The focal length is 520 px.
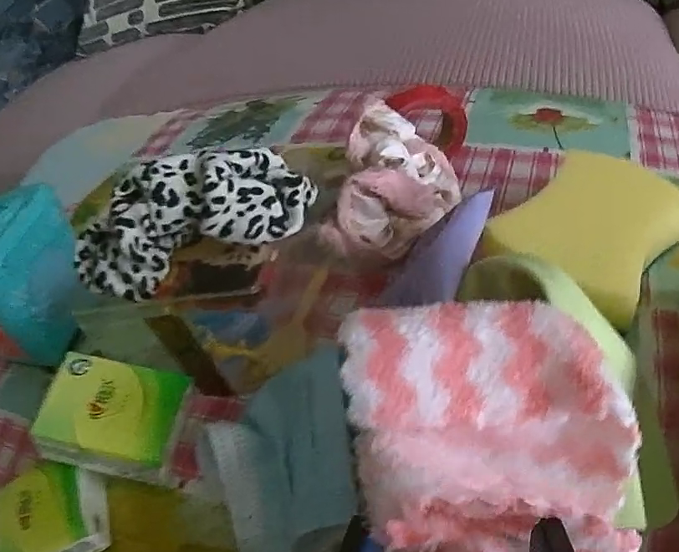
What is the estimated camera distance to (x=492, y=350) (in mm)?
118

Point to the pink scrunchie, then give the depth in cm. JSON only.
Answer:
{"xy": [392, 191], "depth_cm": 24.2}

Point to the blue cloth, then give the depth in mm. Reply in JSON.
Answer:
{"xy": [292, 451], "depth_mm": 170}

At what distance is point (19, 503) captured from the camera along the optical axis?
18.7cm

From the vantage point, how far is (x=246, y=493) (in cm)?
17.5

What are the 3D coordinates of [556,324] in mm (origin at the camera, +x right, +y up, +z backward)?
(52, -11, -116)

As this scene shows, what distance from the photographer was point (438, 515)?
0.350 feet

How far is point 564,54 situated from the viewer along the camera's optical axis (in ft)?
1.454

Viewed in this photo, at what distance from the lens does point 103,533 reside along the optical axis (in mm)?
181

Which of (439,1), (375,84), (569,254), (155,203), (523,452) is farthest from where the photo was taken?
(439,1)

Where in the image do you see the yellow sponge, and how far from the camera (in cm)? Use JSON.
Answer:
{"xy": [593, 225], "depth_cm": 20.8}

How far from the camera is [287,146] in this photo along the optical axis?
14.82 inches

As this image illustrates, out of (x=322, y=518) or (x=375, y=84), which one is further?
(x=375, y=84)

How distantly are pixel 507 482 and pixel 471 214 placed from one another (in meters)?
0.121

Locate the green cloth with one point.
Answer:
(553, 293)

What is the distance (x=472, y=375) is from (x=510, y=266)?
0.052 m

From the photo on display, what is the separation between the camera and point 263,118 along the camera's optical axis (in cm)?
42.3

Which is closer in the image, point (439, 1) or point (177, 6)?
point (439, 1)

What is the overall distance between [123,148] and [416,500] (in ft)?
1.532

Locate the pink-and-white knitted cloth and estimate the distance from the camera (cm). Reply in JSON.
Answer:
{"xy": [484, 392], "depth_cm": 11.8}

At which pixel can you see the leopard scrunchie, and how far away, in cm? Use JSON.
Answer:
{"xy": [191, 208], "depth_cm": 17.0}

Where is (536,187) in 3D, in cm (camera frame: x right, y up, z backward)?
(11.1, 5.5, -28.2)

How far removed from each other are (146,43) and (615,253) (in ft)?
3.169
